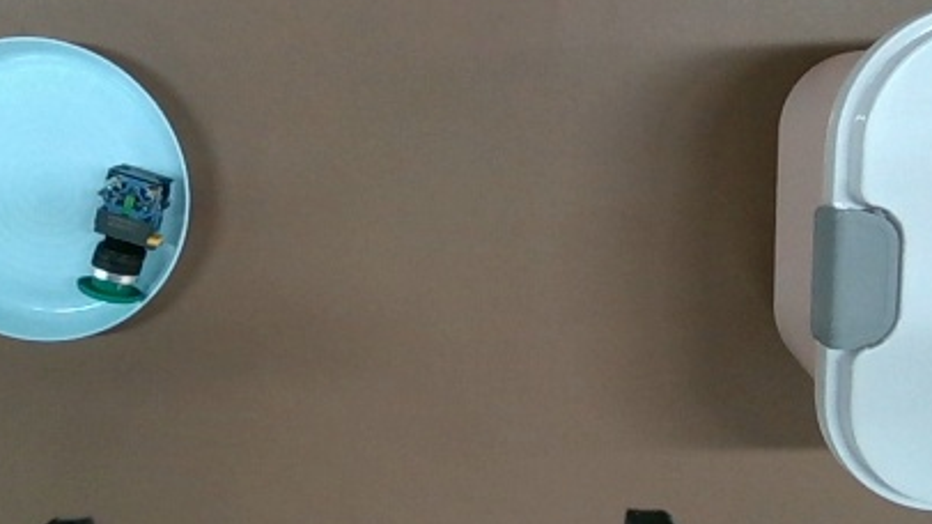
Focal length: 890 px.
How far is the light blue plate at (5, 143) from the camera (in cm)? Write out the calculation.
True size: about 18.3 cm
Opposite edges: (36, 40), (36, 338)
Size in pixels = 338 - 40 = 298 px
Depth = focal length * true size / size in pixels = 890 * 18.3 / 298 = 54.7 cm
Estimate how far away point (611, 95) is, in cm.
53.6
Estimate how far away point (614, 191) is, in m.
0.546
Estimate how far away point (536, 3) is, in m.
0.528
